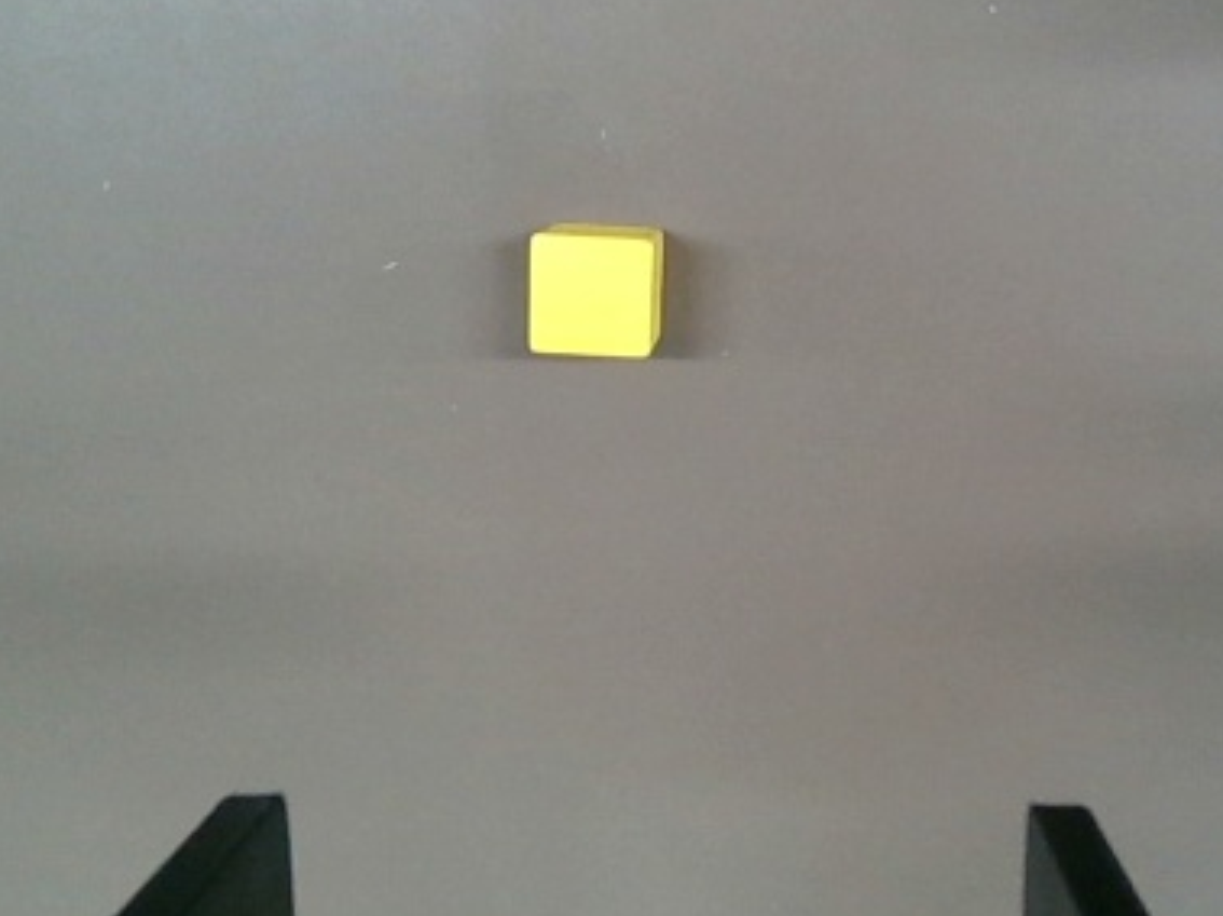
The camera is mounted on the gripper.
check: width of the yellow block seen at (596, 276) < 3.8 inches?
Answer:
Yes
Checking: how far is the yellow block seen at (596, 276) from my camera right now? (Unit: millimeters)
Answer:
Roughly 512 millimeters
